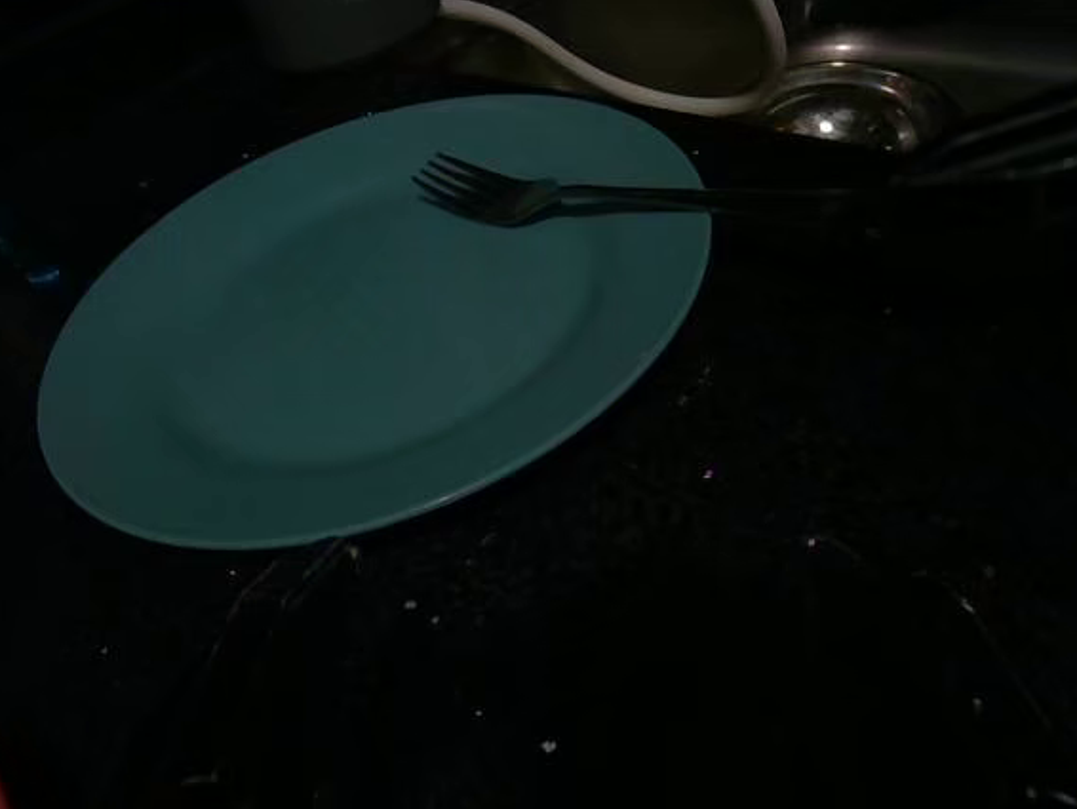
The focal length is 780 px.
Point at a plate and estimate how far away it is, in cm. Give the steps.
Location: (318, 356)
Edges: (41, 440), (677, 213)
Apparent size = √((677 − 41)² + (440 − 213)²) = 675 px
Physical size ≈ 18.4 cm
Depth = focal length × physical size / apparent size = 780 × 18.4 / 675 = 21.3 cm
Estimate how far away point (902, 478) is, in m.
0.156
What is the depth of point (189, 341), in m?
0.249
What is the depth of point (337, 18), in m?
0.389
